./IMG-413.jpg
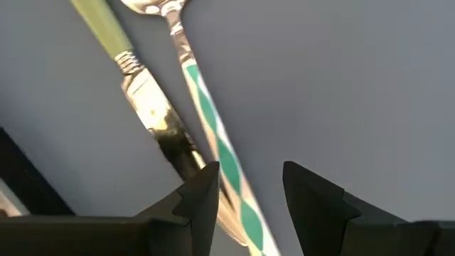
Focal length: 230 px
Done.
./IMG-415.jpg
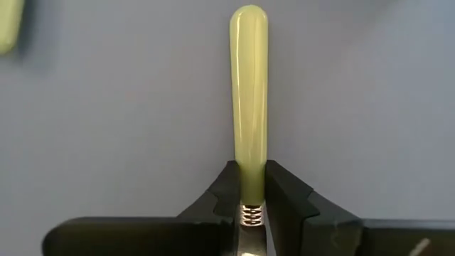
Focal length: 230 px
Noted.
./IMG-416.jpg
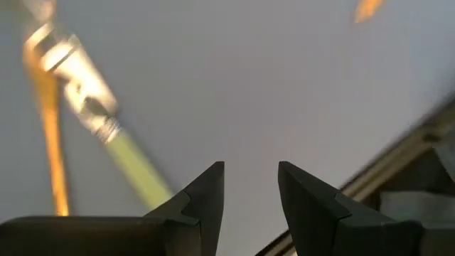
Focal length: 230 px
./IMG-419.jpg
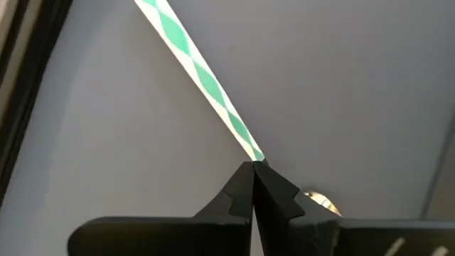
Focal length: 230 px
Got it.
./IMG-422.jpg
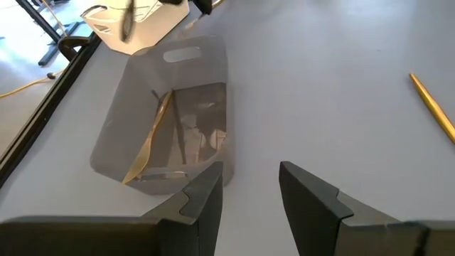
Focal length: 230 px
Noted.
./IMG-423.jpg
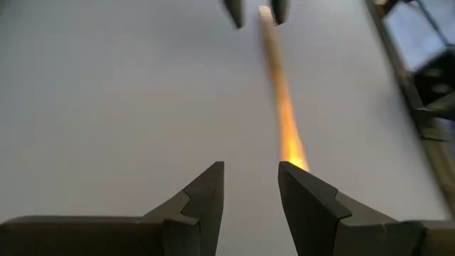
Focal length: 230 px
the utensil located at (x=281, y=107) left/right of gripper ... right
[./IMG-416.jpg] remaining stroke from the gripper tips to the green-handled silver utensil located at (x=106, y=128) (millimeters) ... 41
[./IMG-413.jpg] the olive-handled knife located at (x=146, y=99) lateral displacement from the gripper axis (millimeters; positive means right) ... -52
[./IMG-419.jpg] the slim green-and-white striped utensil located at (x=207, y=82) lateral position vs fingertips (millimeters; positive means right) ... -22
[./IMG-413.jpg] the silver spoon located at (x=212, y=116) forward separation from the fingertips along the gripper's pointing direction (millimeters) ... 13
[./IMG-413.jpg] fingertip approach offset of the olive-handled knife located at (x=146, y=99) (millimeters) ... 17
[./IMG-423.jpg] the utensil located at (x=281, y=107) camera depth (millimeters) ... 193
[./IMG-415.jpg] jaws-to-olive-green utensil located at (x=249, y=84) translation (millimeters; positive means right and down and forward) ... (-2, -40, 4)
